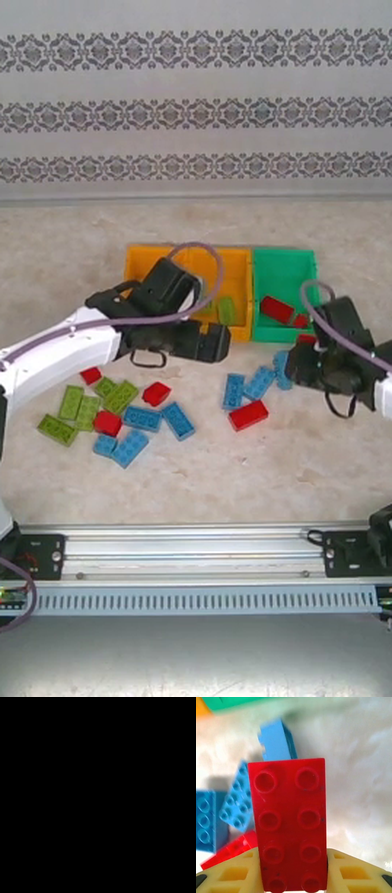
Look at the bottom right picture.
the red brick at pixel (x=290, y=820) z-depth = 7 centimetres
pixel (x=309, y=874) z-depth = 7 centimetres
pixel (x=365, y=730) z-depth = 14 centimetres
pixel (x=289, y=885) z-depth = 8 centimetres
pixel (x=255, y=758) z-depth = 17 centimetres
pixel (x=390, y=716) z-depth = 14 centimetres
